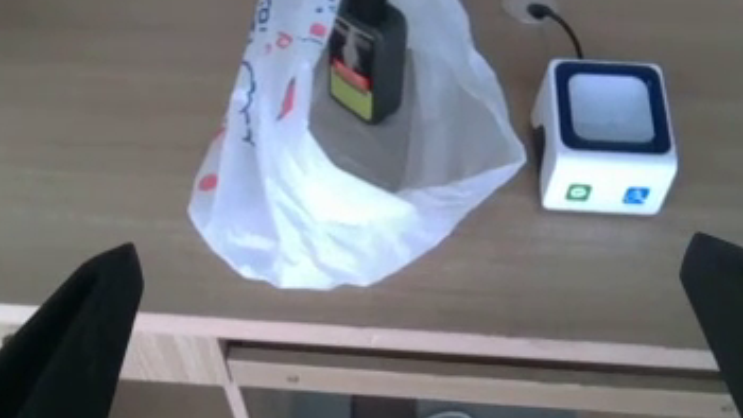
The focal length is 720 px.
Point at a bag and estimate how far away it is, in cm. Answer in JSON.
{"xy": [323, 206], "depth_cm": 42.3}
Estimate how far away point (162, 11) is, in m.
0.681
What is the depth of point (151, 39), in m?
0.657
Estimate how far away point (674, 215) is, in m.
0.539
